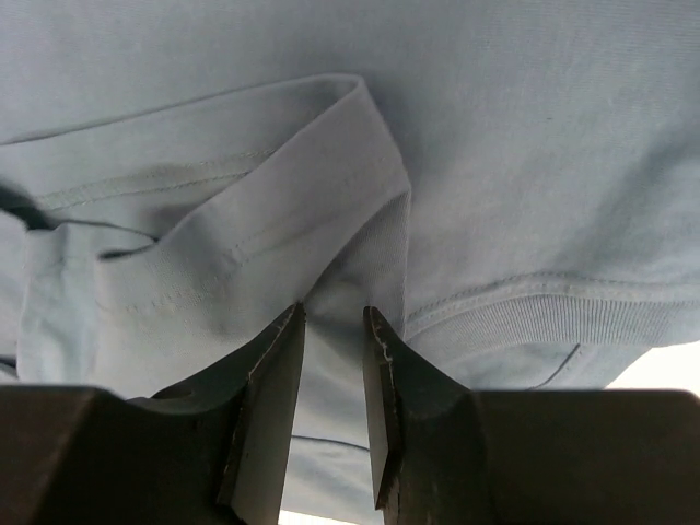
[request] Suppose the image is mirrored across its vertical midline. Is the shirt at <526, 131> then right or left of centre?
[reply] Left
[request] With 12 o'clock as straight ahead, which is closer to the direction of the shirt at <526, 131> for a viewer at the camera looking where it looks: 9 o'clock or 3 o'clock?
[reply] 3 o'clock
